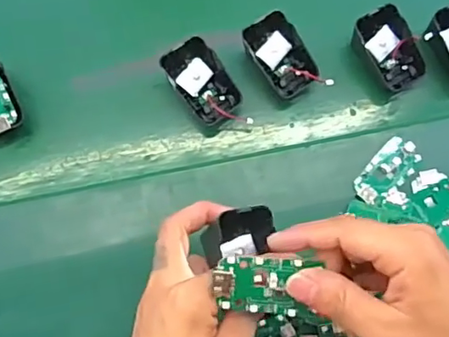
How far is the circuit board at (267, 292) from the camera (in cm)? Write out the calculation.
Endpoints: (216, 265), (323, 267)
Physical size ≈ 6.0 cm
Size in pixels = √((323 - 216)² + (267 - 265)²) = 107 px
Focal length ≈ 530 px
Depth = focal length · physical size / size in pixels = 530 · 6.0 / 107 = 29.7 cm
